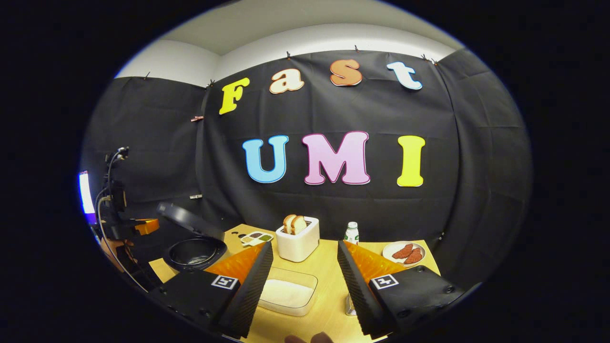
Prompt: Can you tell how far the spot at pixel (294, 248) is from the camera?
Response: approx. 538 mm

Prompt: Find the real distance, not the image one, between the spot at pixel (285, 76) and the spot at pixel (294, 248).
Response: approx. 1183 mm

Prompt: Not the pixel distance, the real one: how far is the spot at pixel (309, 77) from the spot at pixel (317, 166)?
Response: approx. 686 mm

